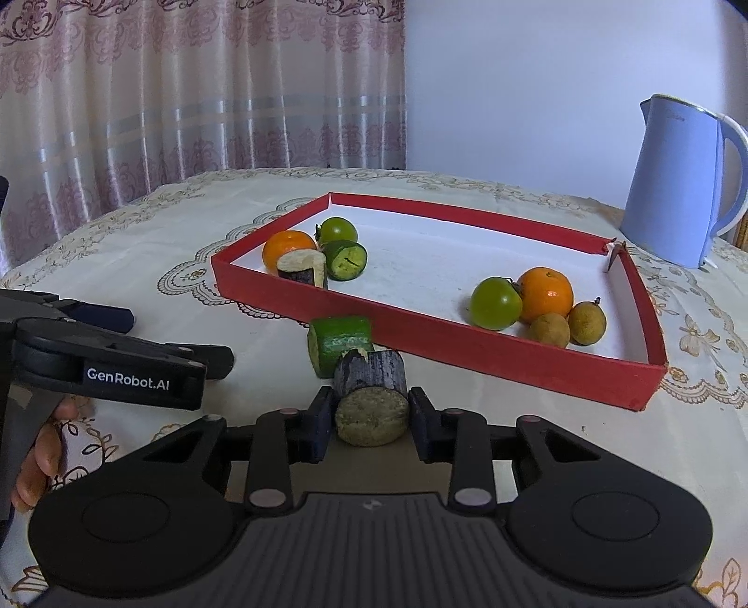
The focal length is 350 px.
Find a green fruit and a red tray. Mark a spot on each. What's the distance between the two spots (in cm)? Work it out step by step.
Green fruit: at (494, 300), depth: about 20.3 cm
Red tray: at (429, 252), depth: about 30.7 cm
Difference in the image plane: about 5.2 cm
Depth difference = 30.7 - 20.3 = 10.4 cm
Distance = sqrt(difference in the image plane^2 + depth difference^2) = sqrt(5.2^2 + 10.4^2) = 11.6 cm
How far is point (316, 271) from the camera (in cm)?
22.1
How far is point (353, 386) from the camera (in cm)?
12.4
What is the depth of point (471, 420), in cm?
8.8
